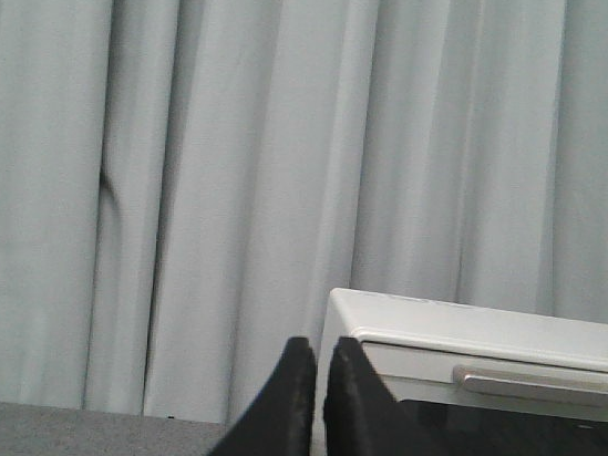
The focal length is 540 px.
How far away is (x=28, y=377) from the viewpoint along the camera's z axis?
0.694 metres

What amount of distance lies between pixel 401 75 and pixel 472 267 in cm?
27.5

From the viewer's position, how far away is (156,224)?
2.279 ft

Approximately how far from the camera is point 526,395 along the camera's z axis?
40.7cm

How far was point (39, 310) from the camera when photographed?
2.266 ft

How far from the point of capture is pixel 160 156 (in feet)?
2.248

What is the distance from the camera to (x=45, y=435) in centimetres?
61.9

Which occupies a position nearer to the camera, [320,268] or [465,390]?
[465,390]

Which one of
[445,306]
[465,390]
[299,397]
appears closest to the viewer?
[299,397]

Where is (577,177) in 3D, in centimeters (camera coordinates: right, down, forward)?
(38.0, -7.0, 74.8)

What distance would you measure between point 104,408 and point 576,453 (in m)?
0.540

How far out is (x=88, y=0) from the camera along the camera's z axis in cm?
65.9

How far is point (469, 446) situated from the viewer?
43.4cm

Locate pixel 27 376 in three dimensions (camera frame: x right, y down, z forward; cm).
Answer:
(-34.0, 18.3, 69.4)

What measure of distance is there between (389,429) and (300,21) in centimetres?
68.6

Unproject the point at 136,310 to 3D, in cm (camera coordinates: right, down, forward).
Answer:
(-20.7, 10.2, 69.0)

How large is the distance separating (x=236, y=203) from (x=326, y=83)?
7.57 inches

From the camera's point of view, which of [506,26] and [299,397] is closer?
[299,397]

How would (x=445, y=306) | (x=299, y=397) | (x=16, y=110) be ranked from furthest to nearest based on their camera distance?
1. (x=16, y=110)
2. (x=445, y=306)
3. (x=299, y=397)

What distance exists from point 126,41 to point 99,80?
6.1 centimetres

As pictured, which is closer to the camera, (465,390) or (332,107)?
(465,390)

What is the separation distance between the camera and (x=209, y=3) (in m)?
0.675

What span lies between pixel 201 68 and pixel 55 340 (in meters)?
0.379
